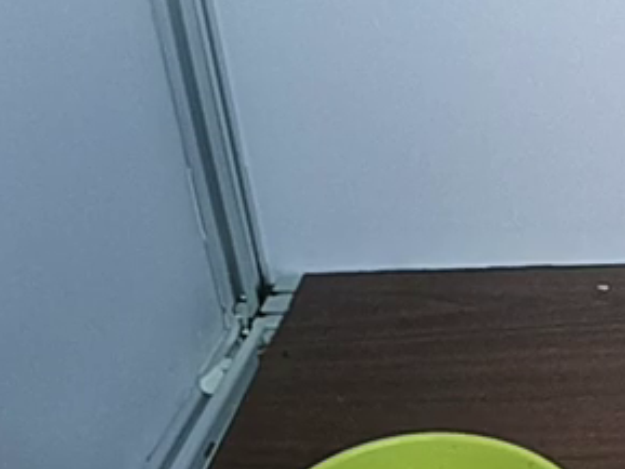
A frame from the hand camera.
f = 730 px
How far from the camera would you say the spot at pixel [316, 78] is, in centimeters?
Looks like 47.2 cm.
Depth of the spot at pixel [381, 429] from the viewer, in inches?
Approximately 13.4 in.
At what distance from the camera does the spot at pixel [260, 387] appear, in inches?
Around 15.4 in.
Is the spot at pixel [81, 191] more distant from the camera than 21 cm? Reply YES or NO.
YES
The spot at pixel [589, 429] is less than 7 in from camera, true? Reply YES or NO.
NO
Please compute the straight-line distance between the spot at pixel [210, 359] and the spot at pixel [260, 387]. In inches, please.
About 3.5 in apart.
